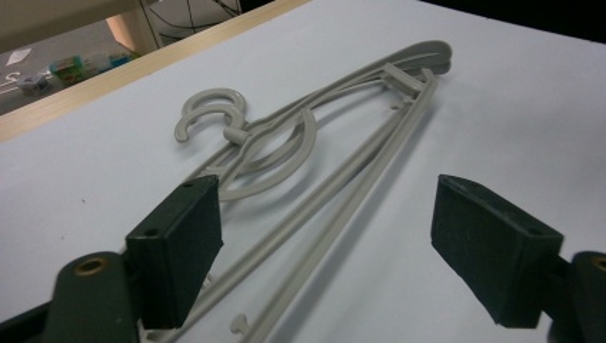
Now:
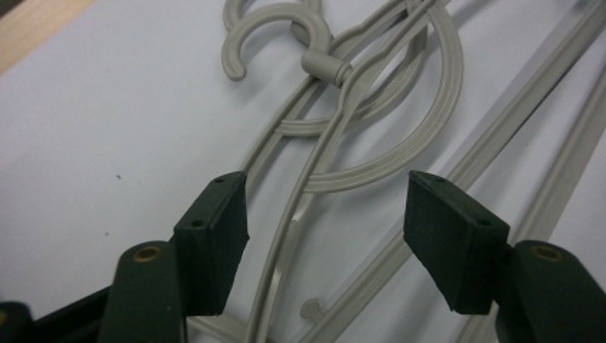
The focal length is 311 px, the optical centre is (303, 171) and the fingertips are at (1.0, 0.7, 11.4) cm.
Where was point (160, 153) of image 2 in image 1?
[118, 187]
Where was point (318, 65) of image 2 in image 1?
[234, 134]
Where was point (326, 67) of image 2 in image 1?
[239, 136]
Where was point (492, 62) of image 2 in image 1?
[343, 141]
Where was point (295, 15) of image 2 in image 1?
[226, 109]
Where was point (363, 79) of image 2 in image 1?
[259, 142]
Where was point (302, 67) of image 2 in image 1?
[224, 137]
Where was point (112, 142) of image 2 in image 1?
[84, 179]
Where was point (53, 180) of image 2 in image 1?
[29, 203]
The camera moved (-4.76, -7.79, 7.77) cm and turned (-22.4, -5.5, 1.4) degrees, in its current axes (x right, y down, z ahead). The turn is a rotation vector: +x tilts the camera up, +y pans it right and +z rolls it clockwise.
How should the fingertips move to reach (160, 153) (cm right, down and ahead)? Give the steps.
Same point in image 1: (118, 187)
Lens distortion: small
With the camera's turn undone = (118, 187) rotated by (22.4, 5.5, -1.4) degrees = (147, 68)
Parallax in y = 68 - 153 = -85 px
Pixels from centre = 68 - 171 = -103 px
Depth = (focal length · move down - pixels from centre · move ahead) / parallax = (311 · (-7.79) - (-103) · 7.77) / (-85) = (-2422.69 - (-800.31)) / (-85) = -1622.38 / (-85) = 19.1 cm
Right of the camera = (x - centre x) · depth / focal length = (160 - 303) · 19.1 / 311 = -8.8 cm
Down from the camera = (y - centre y) · depth / focal length = (153 - 171) · 19.1 / 311 = -1.1 cm
Offset = (right, down, depth) - fingertips = (-8.8, -1.1, 19.1) - (1.0, 0.7, 11.4) = (-9.8, -1.8, 7.7) cm
Between the fingers? no
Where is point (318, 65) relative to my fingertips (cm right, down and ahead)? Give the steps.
Same point in image 1: (234, 134)
Lens distortion: small
With the camera's turn undone = (234, 134) rotated by (22.4, 5.5, -1.4) degrees = (255, 1)
Parallax in y = 1 - 65 = -64 px
Pixels from centre = 1 - 171 = -170 px
Depth = (focal length · move down - pixels from centre · move ahead) / parallax = (311 · (-7.79) - (-170) · 7.77) / (-64) = (-2422.69 - (-1320.9)) / (-64) = -1101.79 / (-64) = 17.2 cm
Right of the camera = (x - centre x) · depth / focal length = (318 - 303) · 17.2 / 311 = 0.8 cm
Down from the camera = (y - centre y) · depth / focal length = (65 - 171) · 17.2 / 311 = -5.9 cm
Offset = (right, down, depth) - fingertips = (0.8, -5.9, 17.2) - (1.0, 0.7, 11.4) = (-0.2, -6.6, 5.8) cm
Between the fingers? no
